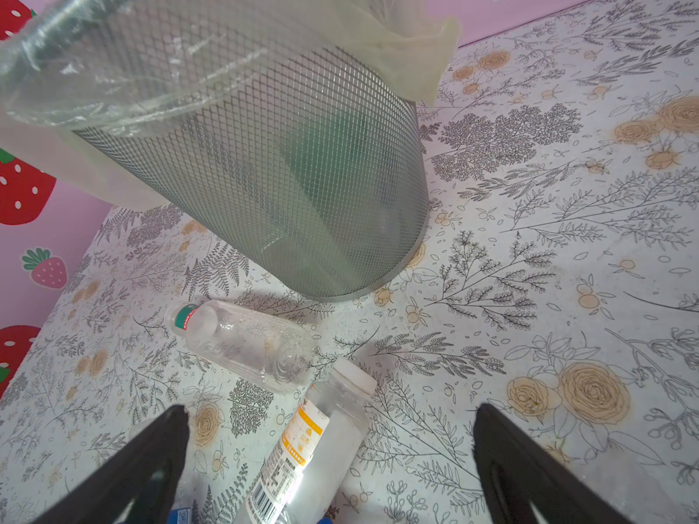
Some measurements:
<question>Distance of the spot at pixel (225, 78) relative to the spot at pixel (192, 209)?
[A] 5 cm
[B] 10 cm
[C] 2 cm</question>
<answer>[B] 10 cm</answer>
<question>Give me the range from the camera to the spot at pixel (552, 423).
[A] 23 cm
[B] 45 cm</question>
<answer>[A] 23 cm</answer>
<question>Between the spot at pixel (41, 50) and the spot at pixel (552, 423), what's the distance?
[A] 16 cm
[B] 8 cm
[C] 4 cm
[D] 34 cm</question>
<answer>[D] 34 cm</answer>
<question>Report the depth value at the spot at pixel (108, 499).
[A] 13 cm
[B] 6 cm
[C] 9 cm
[D] 4 cm</question>
<answer>[B] 6 cm</answer>
<question>From the viewpoint of this shot, is the spot at pixel (225, 78) under 16 cm away?
[A] No
[B] Yes</question>
<answer>[B] Yes</answer>
<question>How far into the scene is the spot at pixel (478, 76), counting from the camera?
[A] 24 cm
[B] 42 cm</question>
<answer>[B] 42 cm</answer>
